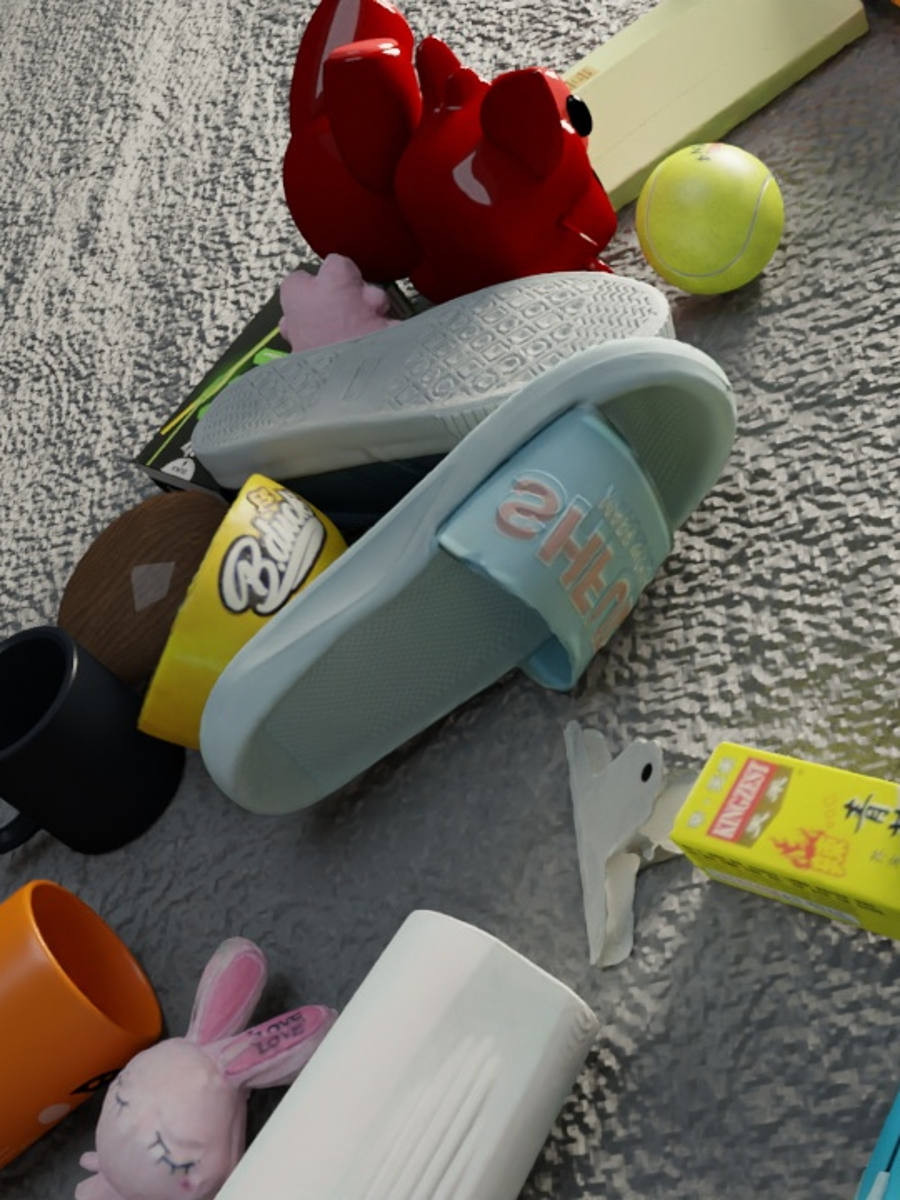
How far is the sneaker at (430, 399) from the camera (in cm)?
66.4
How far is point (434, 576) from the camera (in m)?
0.540
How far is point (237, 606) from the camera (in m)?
0.606
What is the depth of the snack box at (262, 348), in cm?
80.7
